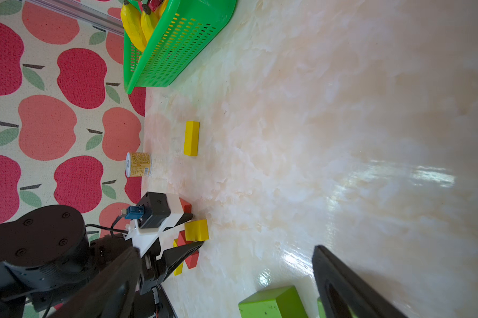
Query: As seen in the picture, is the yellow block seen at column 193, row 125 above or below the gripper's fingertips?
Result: above
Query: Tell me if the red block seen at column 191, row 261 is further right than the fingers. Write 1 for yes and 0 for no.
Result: 0
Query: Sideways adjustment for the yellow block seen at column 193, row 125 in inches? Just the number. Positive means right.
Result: -2
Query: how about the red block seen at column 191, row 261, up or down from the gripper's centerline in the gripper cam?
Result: down
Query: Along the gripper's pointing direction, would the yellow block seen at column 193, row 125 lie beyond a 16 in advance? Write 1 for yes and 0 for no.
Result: 0
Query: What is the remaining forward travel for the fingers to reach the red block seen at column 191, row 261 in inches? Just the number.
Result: 6
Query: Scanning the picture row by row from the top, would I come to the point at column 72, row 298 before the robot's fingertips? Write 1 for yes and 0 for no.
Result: 0
